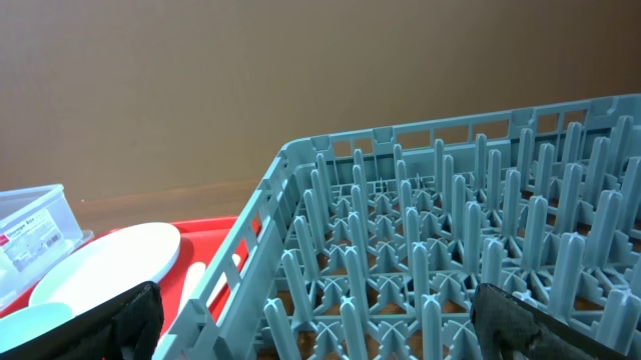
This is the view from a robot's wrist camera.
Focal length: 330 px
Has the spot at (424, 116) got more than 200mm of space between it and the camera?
yes
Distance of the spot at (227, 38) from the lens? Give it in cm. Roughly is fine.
55cm
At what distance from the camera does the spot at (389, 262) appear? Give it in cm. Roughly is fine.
35cm
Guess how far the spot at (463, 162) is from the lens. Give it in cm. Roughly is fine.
47cm
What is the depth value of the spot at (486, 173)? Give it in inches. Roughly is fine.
17in
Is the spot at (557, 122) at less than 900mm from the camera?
yes
